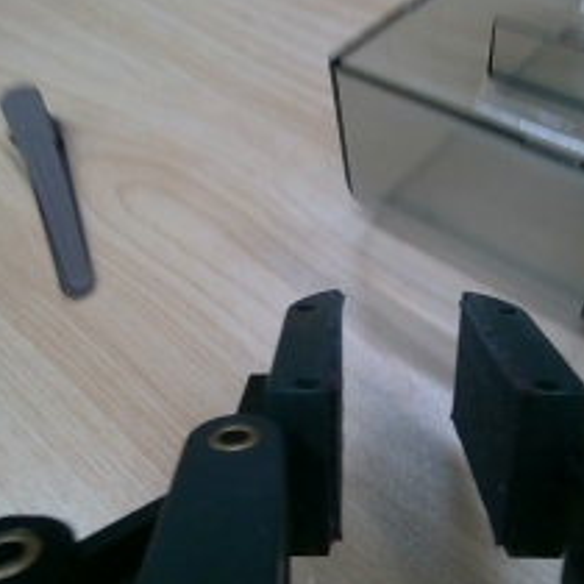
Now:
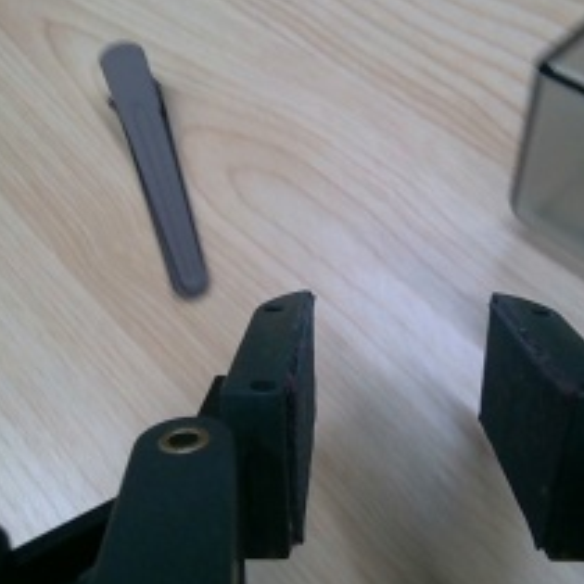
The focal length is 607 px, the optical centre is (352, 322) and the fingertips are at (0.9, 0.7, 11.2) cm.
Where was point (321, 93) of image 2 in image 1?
[203, 118]
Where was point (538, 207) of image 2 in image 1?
[383, 195]
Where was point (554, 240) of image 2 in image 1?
[401, 223]
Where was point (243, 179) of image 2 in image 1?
[130, 194]
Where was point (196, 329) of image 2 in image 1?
[82, 324]
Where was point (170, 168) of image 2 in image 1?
[64, 188]
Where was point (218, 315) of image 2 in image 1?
[104, 311]
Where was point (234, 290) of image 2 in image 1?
[118, 288]
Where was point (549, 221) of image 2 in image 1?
[395, 207]
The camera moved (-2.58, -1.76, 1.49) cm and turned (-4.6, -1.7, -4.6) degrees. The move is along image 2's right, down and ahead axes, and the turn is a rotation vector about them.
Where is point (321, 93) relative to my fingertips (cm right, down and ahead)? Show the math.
Same point in image 1: (203, 118)
Lens distortion: small
Without the rotation = (203, 118) rotated by (4.6, 1.7, 4.6) degrees = (237, 53)
Shift in x = 237 - 321 = -84 px
Pixels from centre = 237 - 352 = -115 px
Depth = (focal length * move right - pixels from centre * move ahead) / shift = (607 * (-2.58) - (-115) * 1.49) / (-84) = (-1566.06 - (-171.35)) / (-84) = -1394.71 / (-84) = 16.6 cm
Right of the camera = (x - centre x) * depth / focal length = (321 - 352) * 16.6 / 607 = -0.8 cm
Down from the camera = (y - centre y) * depth / focal length = (93 - 322) * 16.6 / 607 = -6.3 cm
Offset = (right, down, depth) - fingertips = (-0.8, -6.3, 16.6) - (0.9, 0.7, 11.2) = (-1.7, -7.0, 5.4) cm
Between the fingers? no
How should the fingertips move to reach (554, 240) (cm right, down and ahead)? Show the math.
Same point in image 1: (401, 223)
Lens distortion: small
Without the rotation = (401, 223) rotated by (4.6, 1.7, 4.6) degrees = (430, 177)
Shift in x = 430 - 554 = -124 px
Pixels from centre = 430 - 352 = 78 px
Depth = (focal length * move right - pixels from centre * move ahead) / shift = (607 * (-2.58) - 78 * 1.49) / (-124) = (-1566.06 - 116.22) / (-124) = -1682.28 / (-124) = 13.6 cm
Right of the camera = (x - centre x) * depth / focal length = (554 - 352) * 13.6 / 607 = 4.5 cm
Down from the camera = (y - centre y) * depth / focal length = (240 - 322) * 13.6 / 607 = -1.8 cm
Offset = (right, down, depth) - fingertips = (4.5, -1.8, 13.6) - (0.9, 0.7, 11.2) = (3.6, -2.5, 2.4) cm
Between the fingers? no
